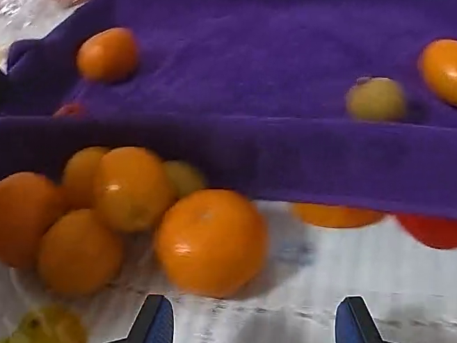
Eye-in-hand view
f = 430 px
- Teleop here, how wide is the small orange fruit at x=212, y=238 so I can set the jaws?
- 4.0 cm
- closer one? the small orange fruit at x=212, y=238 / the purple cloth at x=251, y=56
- the small orange fruit
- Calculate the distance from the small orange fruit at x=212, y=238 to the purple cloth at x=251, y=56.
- 16.1 cm
